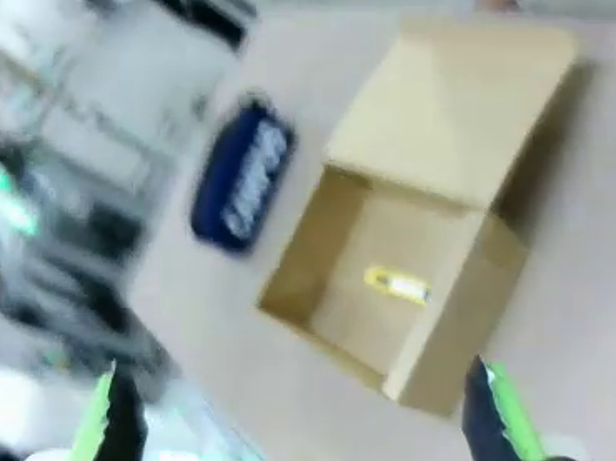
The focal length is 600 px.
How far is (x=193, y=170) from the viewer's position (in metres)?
1.069

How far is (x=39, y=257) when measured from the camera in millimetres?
2166

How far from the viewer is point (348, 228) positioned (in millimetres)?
731

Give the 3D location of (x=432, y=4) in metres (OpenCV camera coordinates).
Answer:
(0.452, -0.813, 2.064)

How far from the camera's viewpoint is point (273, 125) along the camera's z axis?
2.790 feet

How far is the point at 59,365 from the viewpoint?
8.055 feet

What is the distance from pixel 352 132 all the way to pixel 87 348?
7.452 ft

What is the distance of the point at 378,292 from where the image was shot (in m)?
0.670

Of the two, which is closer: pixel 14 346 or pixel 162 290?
pixel 162 290

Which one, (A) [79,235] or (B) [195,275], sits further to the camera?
(A) [79,235]

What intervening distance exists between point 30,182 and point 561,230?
88.76 inches

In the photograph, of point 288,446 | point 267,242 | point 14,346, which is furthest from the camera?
point 14,346

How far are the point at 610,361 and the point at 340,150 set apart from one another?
0.356m

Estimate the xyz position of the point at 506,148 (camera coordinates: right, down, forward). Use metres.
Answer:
(0.176, -0.071, 0.514)

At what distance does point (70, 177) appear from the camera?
2.170m

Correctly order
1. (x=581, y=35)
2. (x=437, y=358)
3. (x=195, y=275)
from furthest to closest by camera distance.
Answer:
(x=195, y=275) > (x=581, y=35) > (x=437, y=358)

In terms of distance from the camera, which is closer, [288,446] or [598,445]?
[598,445]

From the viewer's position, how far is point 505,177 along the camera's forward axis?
1.653 feet

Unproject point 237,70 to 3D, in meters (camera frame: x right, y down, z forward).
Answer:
(-0.129, -0.293, 1.085)

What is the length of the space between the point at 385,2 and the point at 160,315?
1.723 meters

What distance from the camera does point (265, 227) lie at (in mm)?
857

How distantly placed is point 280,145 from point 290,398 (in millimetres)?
355

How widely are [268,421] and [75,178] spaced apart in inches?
67.81
